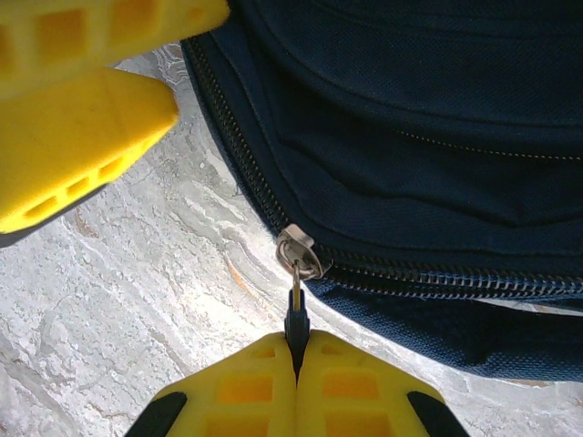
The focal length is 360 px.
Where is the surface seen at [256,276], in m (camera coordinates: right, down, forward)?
(-0.018, 0.029, 0.177)

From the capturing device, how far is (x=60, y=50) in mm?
55

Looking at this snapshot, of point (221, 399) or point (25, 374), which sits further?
point (25, 374)

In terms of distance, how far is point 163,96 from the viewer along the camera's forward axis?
4.66 inches

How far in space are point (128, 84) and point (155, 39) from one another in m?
0.050

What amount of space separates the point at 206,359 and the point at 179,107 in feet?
0.428

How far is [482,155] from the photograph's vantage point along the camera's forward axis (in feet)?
0.440

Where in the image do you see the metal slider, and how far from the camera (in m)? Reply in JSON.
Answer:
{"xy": [299, 252], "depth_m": 0.103}

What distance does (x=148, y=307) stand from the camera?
19.0cm

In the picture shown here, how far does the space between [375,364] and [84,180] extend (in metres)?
0.095

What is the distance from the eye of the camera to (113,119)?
106mm

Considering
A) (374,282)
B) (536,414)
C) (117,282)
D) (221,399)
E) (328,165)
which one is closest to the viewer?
(221,399)

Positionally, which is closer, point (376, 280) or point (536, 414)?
point (376, 280)

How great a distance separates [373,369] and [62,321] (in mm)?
200

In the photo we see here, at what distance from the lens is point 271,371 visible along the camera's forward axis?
0.235 ft

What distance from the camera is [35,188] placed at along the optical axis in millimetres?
89

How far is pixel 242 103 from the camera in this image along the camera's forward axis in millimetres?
122

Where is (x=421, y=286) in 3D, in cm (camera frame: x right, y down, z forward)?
(4.0, 2.1, 10.9)
